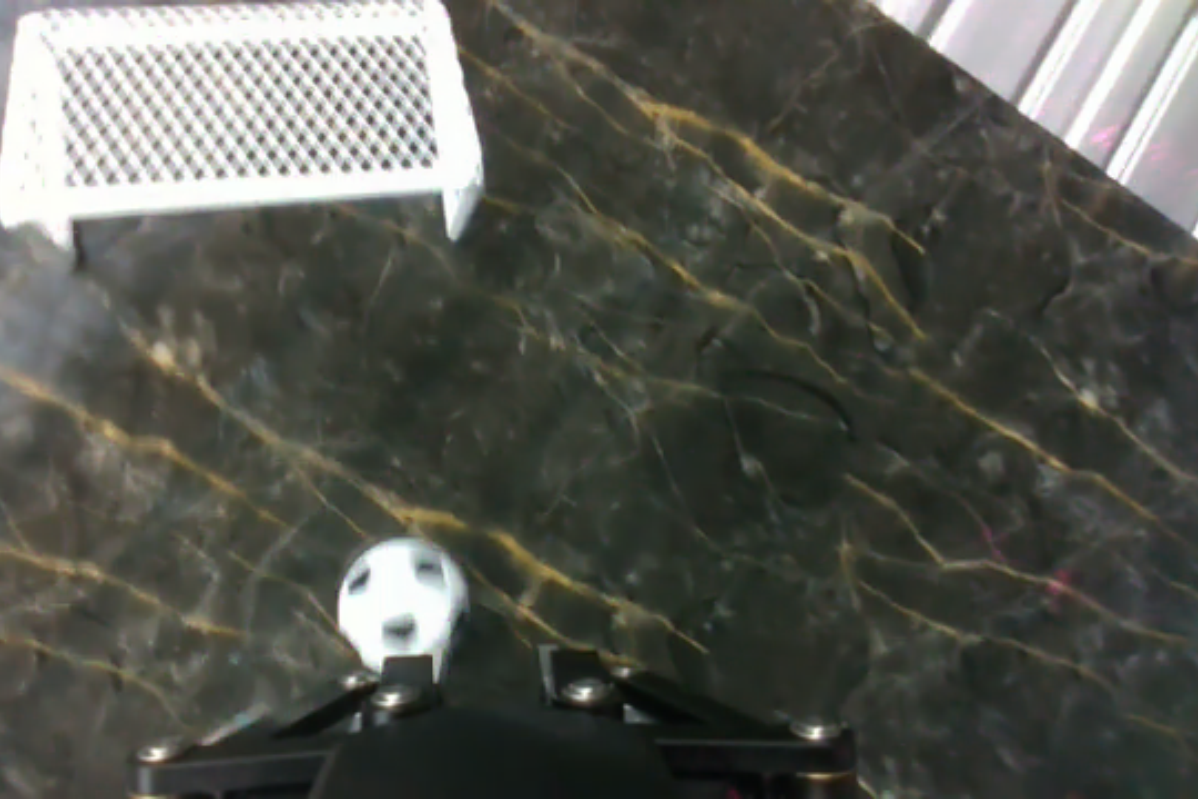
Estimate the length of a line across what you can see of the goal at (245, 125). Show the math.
Physical size ≈ 11.4 cm
Edges: (0, 143), (472, 109)
Size in pixels = √((472 - 0)² + (143 - 109)²) = 473 px
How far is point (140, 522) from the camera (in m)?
0.282
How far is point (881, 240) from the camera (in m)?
0.326
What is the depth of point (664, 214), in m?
0.315
